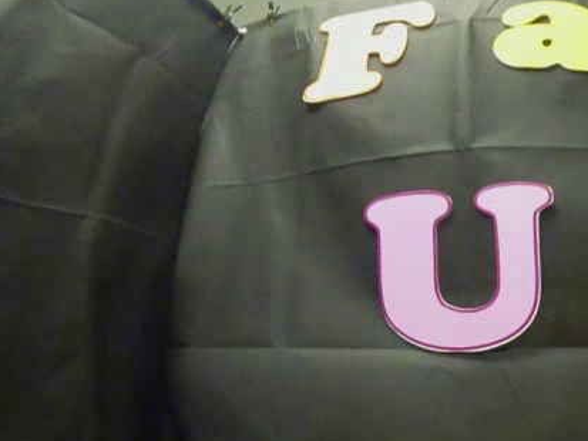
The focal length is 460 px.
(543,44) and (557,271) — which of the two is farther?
(543,44)

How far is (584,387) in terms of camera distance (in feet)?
1.610

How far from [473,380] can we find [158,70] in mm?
928

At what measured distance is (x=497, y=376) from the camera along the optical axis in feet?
1.842

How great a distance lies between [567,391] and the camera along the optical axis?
0.502 metres

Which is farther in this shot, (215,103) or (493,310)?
(215,103)

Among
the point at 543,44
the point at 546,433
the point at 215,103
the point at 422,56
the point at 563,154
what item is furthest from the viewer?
the point at 215,103

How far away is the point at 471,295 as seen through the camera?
0.630m

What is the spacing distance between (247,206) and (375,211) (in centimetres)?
27.3

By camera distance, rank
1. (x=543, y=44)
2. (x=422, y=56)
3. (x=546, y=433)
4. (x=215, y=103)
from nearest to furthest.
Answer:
(x=546, y=433)
(x=543, y=44)
(x=422, y=56)
(x=215, y=103)

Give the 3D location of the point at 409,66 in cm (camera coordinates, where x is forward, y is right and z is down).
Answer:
(87.3, 20.0, -37.0)

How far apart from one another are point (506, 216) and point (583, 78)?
35.5cm

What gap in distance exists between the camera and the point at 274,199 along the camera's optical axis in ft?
2.907

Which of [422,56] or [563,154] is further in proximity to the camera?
[422,56]

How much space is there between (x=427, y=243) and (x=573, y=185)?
257mm

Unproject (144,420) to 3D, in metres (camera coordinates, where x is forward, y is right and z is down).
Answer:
(0.728, -0.304, 0.370)

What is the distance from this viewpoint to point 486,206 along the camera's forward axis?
660 millimetres

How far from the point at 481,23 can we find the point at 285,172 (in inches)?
21.20

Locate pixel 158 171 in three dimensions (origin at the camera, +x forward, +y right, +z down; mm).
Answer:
(905, -285, -126)

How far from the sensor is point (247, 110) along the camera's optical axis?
103.8 centimetres

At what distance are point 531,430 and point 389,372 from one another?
0.798 ft

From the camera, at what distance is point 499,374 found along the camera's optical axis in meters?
0.561

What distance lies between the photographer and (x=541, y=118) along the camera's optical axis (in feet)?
2.234
